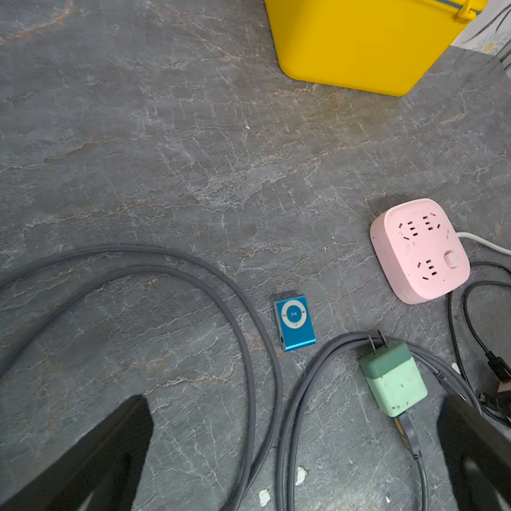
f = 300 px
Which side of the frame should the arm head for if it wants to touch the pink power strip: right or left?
Right.
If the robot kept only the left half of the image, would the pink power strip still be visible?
No.
